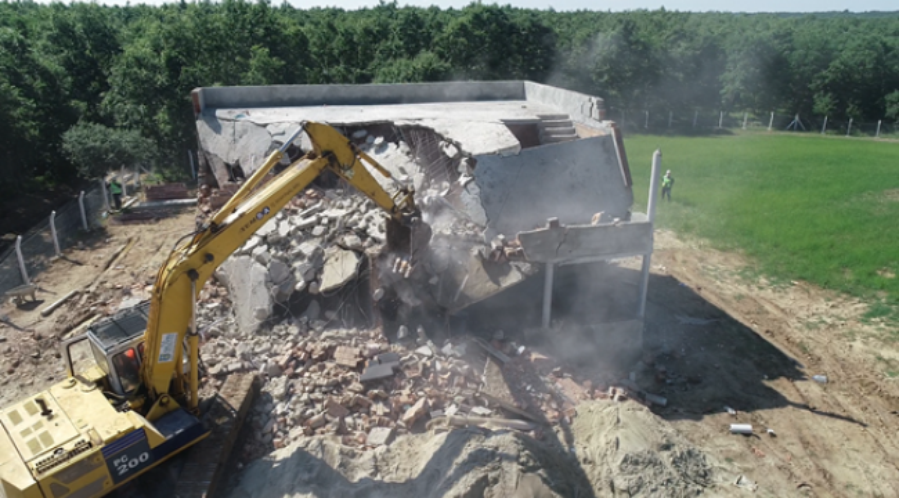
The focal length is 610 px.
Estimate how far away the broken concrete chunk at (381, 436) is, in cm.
858.6
